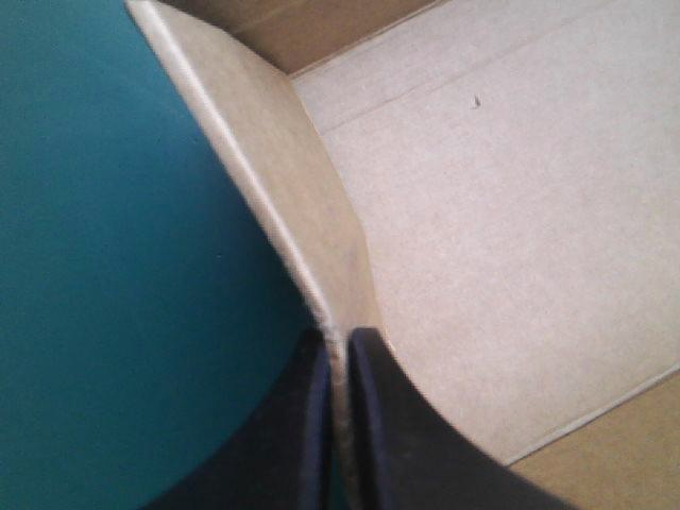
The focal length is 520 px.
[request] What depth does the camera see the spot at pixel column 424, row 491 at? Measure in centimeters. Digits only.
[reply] 6.0
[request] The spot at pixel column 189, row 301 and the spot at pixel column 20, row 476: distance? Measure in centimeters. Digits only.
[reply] 10.4
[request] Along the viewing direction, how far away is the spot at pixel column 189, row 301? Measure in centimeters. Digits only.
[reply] 22.2
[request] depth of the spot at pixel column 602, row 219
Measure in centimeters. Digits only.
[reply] 23.1
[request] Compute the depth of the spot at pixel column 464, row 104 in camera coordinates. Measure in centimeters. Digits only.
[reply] 22.7
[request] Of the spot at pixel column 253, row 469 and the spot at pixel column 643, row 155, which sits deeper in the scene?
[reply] spot at pixel column 643, row 155
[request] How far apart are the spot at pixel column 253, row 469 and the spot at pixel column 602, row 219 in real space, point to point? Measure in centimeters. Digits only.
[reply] 21.0
